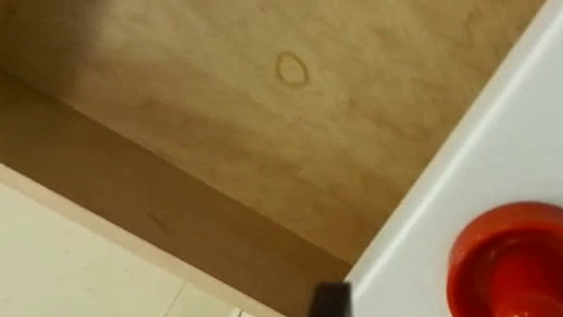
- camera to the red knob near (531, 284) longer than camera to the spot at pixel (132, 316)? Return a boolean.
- False
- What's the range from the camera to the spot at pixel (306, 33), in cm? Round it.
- About 50 cm.
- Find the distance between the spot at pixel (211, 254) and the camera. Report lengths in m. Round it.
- The spot at pixel (211, 254) sits about 0.50 m away.
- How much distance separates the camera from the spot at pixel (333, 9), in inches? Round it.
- Around 19 in.
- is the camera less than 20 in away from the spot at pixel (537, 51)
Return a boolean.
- True
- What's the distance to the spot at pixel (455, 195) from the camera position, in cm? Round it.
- Its depth is about 34 cm.
